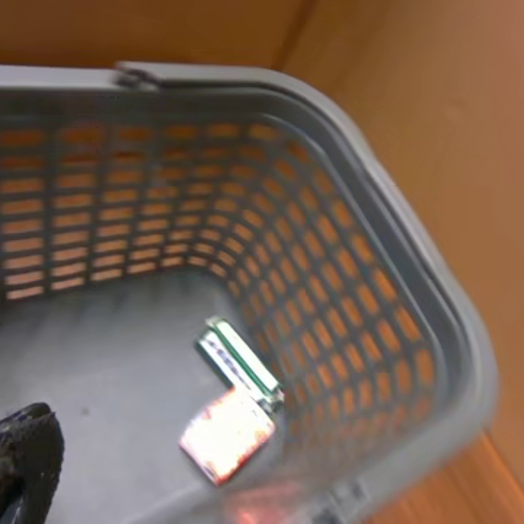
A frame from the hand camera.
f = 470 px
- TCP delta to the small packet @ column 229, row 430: left by 73 millimetres; down by 258 millimetres; forward by 252 millimetres
